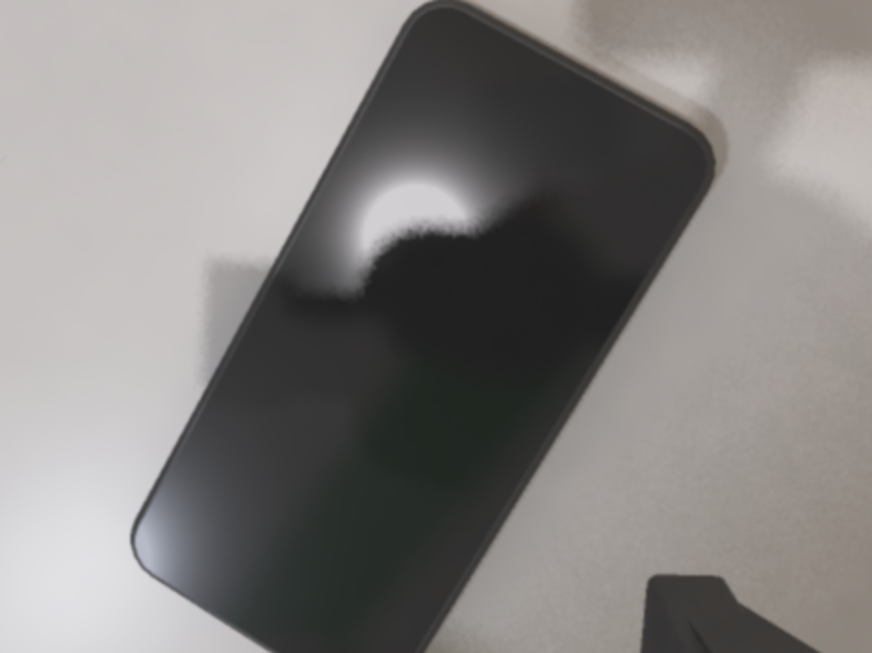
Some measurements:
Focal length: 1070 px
**Please state the horizontal and vertical adjustment that aligns the gripper's axis with the spot at pixel (97, 160). Give it in cm. A rough figure will do.**
5 centimetres to the left, 3 centimetres up

**How much more forward travel do the fingers need to be level with the phone? Give it in cm. A rough figure will do.**
11 centimetres

**How far to go forward till I'm level with the spot at pixel (97, 160)? Give it in cm. A rough figure will do.**
13 centimetres

**How far is it, along the gripper's heading, from the fingertips to the spot at pixel (360, 305)? Give it in cm. A rough figure will do.**
11 centimetres

